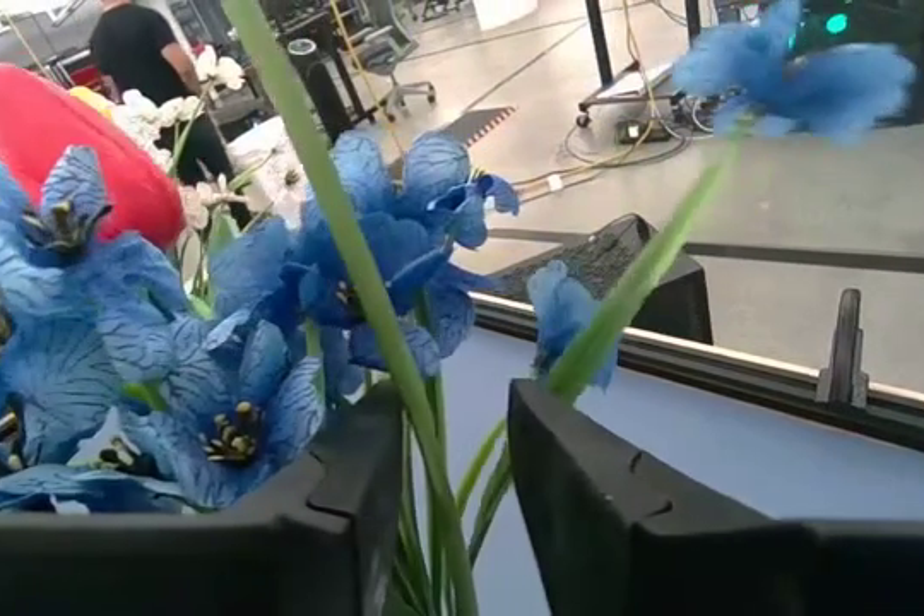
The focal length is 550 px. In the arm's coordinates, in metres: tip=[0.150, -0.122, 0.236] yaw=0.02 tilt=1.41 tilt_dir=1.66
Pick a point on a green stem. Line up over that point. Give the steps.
Green stem: at (408, 385)
Spot straight below the gripper: below the picture
Offset right in the picture ≈ -0.007 m
Offset up in the picture ≈ -0.003 m
Picture right, in the arm's axes = (cos(yaw), sin(yaw)) = (cos(0.02), sin(0.02)) = (1.000, 0.020)
Picture up, in the arm's axes = (-sin(yaw), cos(yaw)) = (-0.020, 1.000)
Move = offset right × picture right + offset up × picture up = -0.007 × (1.000, 0.020) + (-0.003) × (-0.020, 1.000) = (-0.007, -0.003) m
New position = tip + move = (0.150, -0.122) + (-0.007, -0.003) = (0.143, -0.125) m
Length of the move = √((-0.007)² + (-0.003)²) = 0.008 m
Lined up before the move (within 0.02 m)? 0.008 < 0.02, so yes
